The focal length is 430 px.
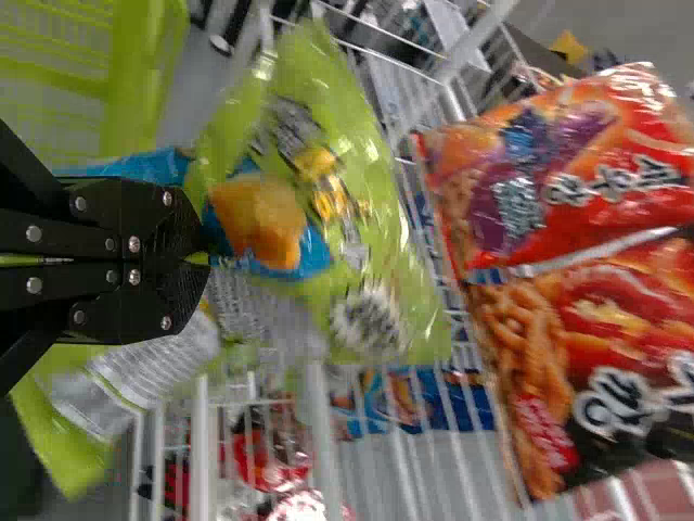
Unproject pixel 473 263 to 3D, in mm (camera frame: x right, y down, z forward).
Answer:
(101, 4, 355)

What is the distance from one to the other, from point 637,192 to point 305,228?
28.0 cm

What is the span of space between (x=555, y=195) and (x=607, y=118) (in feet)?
0.250

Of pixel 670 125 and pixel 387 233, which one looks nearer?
pixel 387 233

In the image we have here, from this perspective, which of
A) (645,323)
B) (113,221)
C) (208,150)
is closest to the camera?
(113,221)

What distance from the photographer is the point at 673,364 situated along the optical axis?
0.254 metres

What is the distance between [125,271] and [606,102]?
1.232 ft

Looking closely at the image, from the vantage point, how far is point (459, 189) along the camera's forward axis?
0.376 meters

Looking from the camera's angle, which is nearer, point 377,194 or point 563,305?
point 377,194

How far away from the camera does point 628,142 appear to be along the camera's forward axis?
0.322 meters

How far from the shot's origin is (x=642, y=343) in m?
0.264

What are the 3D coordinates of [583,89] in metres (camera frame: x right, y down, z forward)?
(0.199, -0.145, 0.363)

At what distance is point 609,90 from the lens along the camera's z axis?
35.2 cm

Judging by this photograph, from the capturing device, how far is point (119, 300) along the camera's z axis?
0.127m

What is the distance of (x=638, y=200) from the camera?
1.008ft

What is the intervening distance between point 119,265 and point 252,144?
64 millimetres

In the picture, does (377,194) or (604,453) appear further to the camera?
(604,453)

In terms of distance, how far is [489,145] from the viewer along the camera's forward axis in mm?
375

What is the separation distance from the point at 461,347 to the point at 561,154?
190mm

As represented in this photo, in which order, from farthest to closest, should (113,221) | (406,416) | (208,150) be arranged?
(406,416)
(208,150)
(113,221)

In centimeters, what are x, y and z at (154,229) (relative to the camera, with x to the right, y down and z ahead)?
(-6.5, -0.9, 14.0)

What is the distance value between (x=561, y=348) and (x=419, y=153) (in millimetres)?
232

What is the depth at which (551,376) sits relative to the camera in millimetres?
291
